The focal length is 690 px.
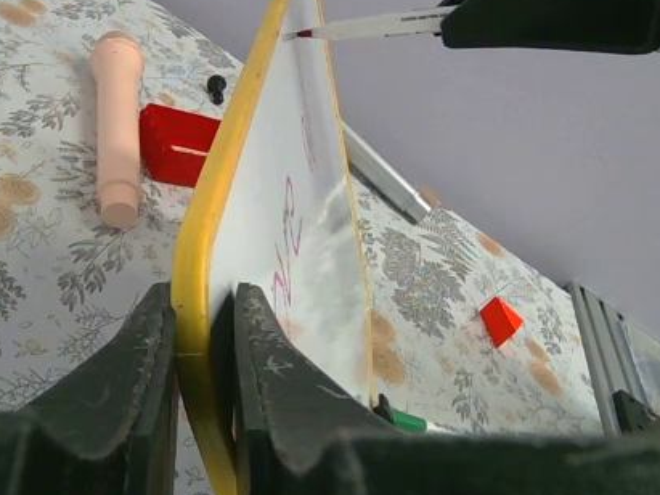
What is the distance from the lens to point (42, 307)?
38.1 centimetres

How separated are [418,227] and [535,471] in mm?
758

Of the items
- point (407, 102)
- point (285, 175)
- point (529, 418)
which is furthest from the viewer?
point (407, 102)

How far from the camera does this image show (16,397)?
33.1 centimetres

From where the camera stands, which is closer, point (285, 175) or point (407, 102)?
point (285, 175)

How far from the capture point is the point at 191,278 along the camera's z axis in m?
0.123

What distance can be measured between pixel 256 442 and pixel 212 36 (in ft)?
2.811

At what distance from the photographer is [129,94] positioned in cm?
55.2

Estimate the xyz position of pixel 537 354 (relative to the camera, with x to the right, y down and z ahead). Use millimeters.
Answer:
(201, 105, 733)

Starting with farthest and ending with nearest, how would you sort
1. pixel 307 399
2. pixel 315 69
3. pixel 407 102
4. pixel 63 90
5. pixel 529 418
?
pixel 407 102 → pixel 529 418 → pixel 63 90 → pixel 315 69 → pixel 307 399

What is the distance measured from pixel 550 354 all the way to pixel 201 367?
684mm

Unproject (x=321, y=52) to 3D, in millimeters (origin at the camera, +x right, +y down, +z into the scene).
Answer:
(-5, -101, 356)

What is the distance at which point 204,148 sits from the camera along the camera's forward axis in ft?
2.044

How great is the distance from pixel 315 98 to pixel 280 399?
0.833 ft

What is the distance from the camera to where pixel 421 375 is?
22.65 inches

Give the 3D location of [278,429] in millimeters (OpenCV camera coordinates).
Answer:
(-6, 19, 74)

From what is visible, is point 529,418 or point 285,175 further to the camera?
point 529,418

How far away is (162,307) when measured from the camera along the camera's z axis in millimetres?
121

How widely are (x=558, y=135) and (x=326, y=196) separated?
24.30 inches

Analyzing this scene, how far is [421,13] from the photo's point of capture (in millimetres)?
300

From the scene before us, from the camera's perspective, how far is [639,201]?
2.920 feet

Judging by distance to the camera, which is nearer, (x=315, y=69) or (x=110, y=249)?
(x=315, y=69)

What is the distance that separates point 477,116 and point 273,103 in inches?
26.99
